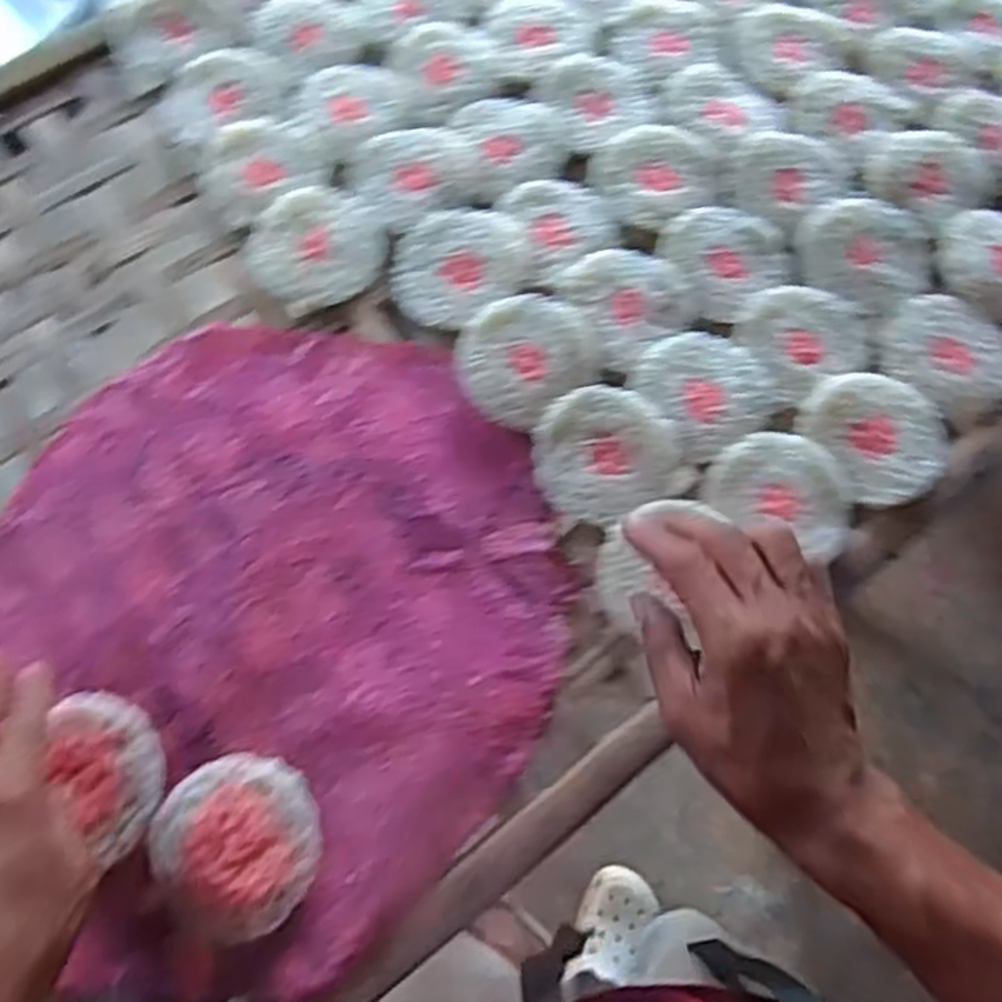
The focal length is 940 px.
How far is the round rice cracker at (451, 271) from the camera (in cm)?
58.2
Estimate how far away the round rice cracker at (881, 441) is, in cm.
54.3
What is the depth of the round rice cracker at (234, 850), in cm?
46.2
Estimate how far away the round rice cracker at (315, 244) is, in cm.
58.7
